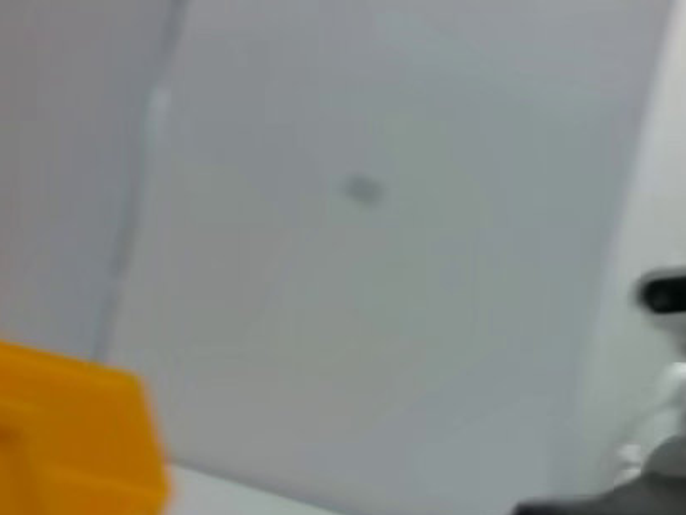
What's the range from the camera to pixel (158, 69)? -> The camera is 0.901 m from pixel (158, 69).
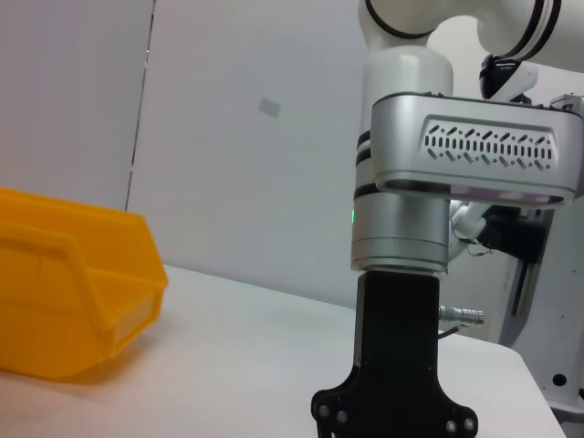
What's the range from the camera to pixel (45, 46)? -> The camera is 0.823 m from pixel (45, 46).
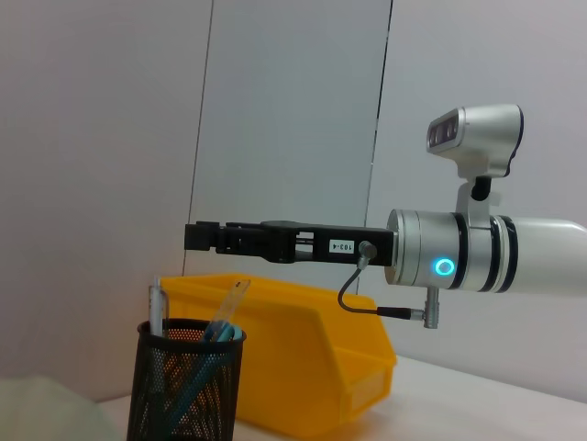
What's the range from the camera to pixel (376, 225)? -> The camera is 0.951 m from pixel (376, 225).
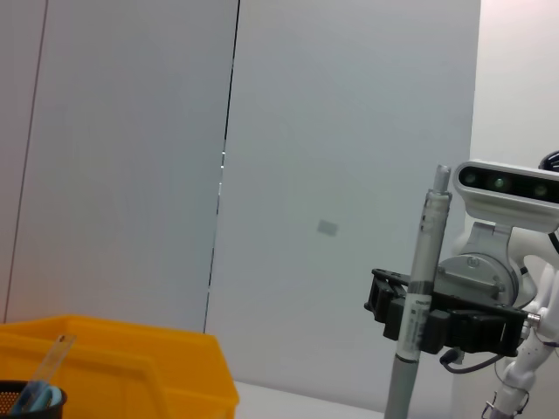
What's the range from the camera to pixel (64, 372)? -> The camera is 0.469 m from pixel (64, 372).
